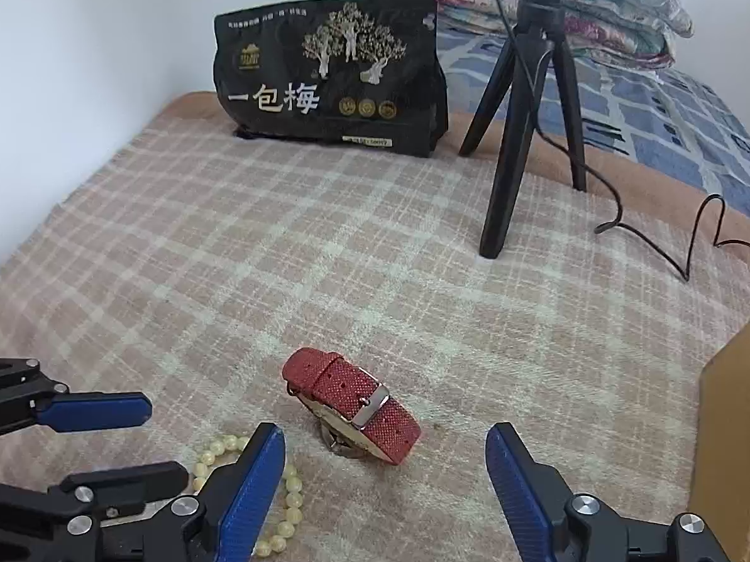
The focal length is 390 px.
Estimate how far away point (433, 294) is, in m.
0.23
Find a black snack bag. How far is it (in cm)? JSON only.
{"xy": [339, 69], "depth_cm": 27.7}
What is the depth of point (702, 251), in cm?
24.3
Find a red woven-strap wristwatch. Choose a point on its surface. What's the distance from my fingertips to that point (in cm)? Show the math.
Where the fingertips would meet: pixel (388, 435), depth ~ 12.9 cm
Red woven-strap wristwatch: pixel (349, 400), depth ~ 13.6 cm
Forward = object depth - fingertip depth = 13.6 - 12.9 = 0.7 cm
Right of the fingertips ~ -1.4 cm
Down from the fingertips ~ -1.1 cm
Total distance = sqrt(forward**2 + right**2 + down**2) = sqrt(0.7**2 + (-1.4)**2 + (-1.1)**2) = 1.9 cm
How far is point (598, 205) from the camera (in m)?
0.27
